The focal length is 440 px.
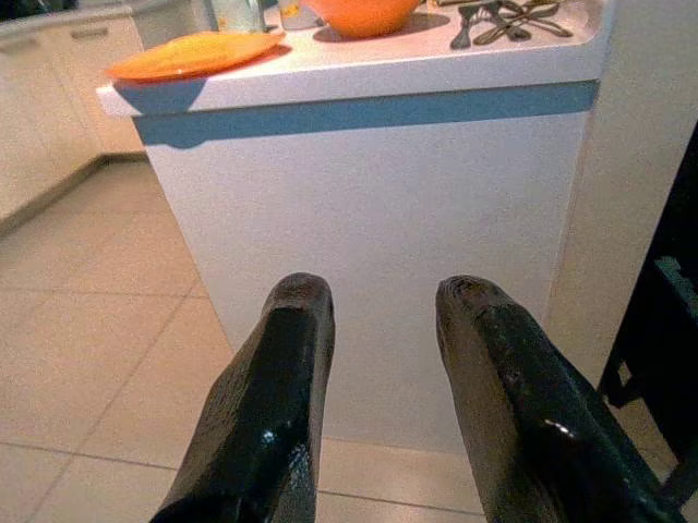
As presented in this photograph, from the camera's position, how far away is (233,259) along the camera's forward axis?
674 millimetres

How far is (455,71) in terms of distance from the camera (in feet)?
1.458

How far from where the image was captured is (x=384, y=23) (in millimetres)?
551

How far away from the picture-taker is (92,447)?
1.013 meters

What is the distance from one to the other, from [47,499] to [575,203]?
113.9cm

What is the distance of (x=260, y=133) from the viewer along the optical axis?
53.6cm

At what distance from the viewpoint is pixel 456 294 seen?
9.1 cm

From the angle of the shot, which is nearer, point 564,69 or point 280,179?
point 564,69

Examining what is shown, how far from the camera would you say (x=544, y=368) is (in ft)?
0.210

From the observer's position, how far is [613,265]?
568 millimetres

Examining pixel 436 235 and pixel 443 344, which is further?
pixel 436 235

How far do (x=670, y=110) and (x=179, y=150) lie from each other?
1.806ft

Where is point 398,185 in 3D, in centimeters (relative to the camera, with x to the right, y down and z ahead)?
(5.9, -8.8, 54.8)

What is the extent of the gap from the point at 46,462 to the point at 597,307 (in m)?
1.162

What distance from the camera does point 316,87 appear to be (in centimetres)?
47.7

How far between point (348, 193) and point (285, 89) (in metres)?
0.147

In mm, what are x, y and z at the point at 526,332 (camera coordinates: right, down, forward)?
(28, 12, 71)

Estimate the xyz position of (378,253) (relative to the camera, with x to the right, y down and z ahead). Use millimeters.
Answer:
(39, -6, 618)

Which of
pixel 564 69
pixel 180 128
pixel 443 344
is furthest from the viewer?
pixel 180 128

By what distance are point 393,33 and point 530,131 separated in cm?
22.7

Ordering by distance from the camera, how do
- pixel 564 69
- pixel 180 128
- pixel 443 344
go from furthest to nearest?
pixel 180 128
pixel 564 69
pixel 443 344

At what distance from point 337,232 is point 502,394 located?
549 millimetres

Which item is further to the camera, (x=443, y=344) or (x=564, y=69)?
(x=564, y=69)
